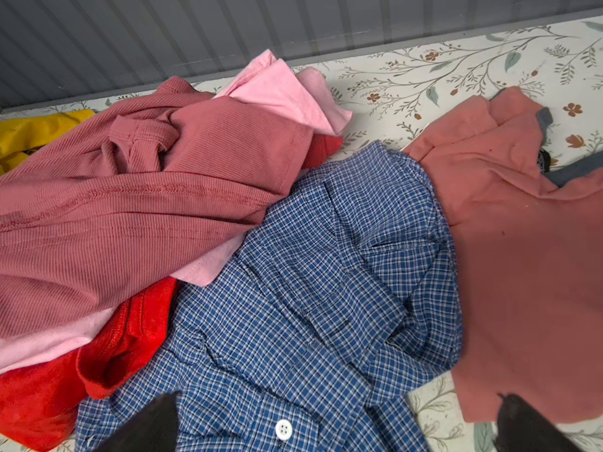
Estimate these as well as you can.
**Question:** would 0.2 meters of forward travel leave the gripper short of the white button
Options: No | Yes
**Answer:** No

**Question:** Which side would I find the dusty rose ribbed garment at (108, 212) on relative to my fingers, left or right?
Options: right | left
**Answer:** left

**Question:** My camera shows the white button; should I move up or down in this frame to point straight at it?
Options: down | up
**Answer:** down

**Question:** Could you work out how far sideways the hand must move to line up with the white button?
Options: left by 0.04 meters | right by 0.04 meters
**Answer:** left by 0.04 meters

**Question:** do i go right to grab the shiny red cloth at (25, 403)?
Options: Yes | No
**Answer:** No

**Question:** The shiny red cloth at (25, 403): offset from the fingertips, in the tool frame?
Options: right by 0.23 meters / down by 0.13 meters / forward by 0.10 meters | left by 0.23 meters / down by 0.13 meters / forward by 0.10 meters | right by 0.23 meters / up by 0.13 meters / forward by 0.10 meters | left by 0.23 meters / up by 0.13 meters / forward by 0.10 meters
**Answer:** left by 0.23 meters / down by 0.13 meters / forward by 0.10 meters

